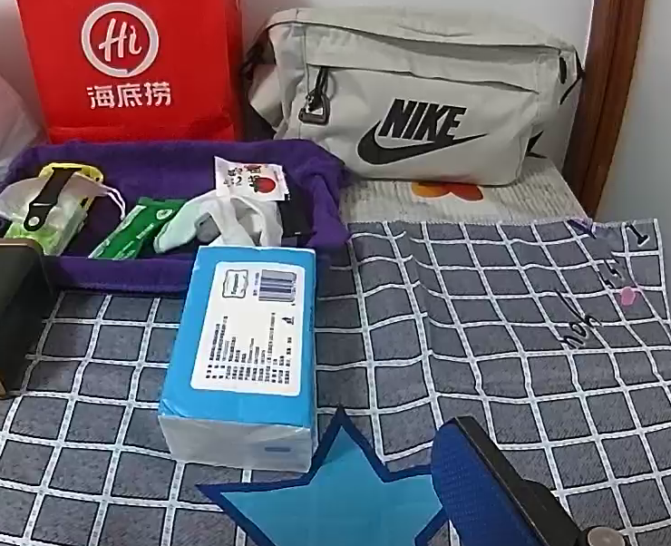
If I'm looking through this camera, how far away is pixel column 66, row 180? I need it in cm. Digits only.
47.8
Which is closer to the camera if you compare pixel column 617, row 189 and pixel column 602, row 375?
pixel column 602, row 375
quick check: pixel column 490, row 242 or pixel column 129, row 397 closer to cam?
pixel column 129, row 397
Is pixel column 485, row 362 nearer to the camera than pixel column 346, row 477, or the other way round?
pixel column 346, row 477
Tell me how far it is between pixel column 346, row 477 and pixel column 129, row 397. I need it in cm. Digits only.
16.1
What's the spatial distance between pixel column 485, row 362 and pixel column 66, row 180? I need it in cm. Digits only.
40.3
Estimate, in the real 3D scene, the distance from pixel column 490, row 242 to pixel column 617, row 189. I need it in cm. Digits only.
32.6
